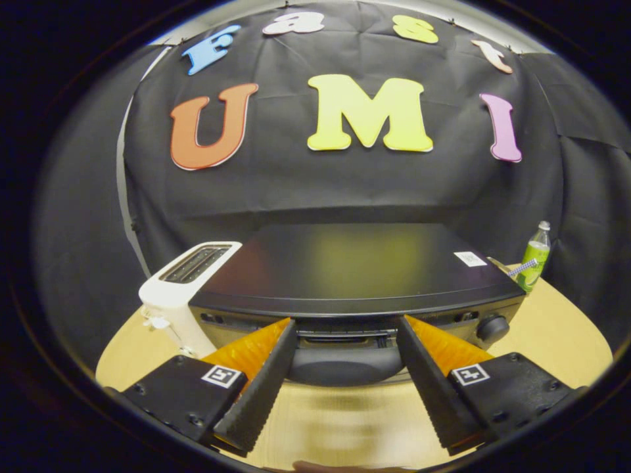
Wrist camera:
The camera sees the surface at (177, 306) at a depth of 20 cm.
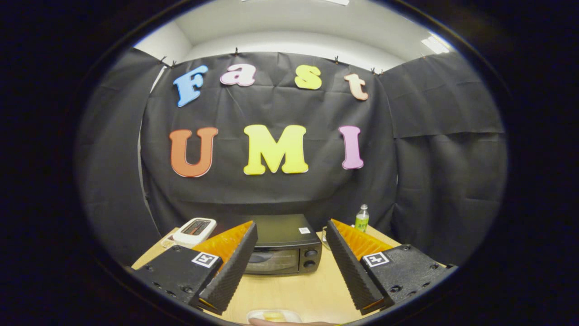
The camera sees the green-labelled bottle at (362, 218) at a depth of 54 cm.
